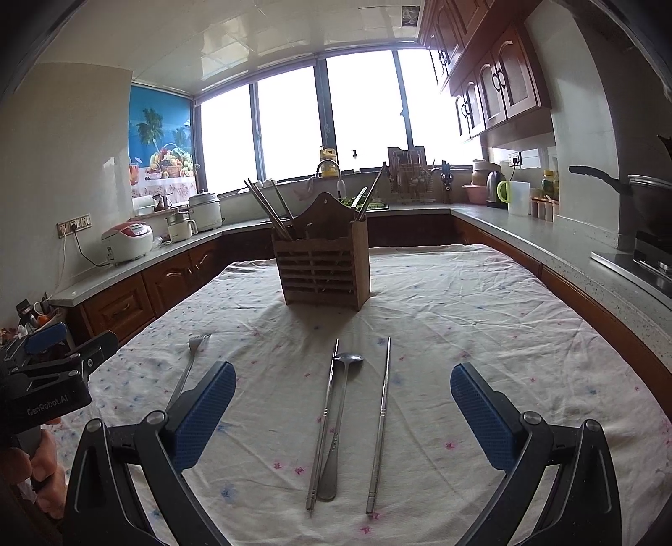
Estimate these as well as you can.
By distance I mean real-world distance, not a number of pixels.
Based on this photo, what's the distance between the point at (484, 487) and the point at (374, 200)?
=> 177.1 centimeters.
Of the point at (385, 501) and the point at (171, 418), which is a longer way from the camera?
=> The point at (385, 501).
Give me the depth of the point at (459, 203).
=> 159.9 centimeters.
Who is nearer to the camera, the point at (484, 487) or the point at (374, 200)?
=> The point at (484, 487).
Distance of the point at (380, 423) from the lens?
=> 19.9 centimeters.
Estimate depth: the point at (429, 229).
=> 134.9 centimeters.
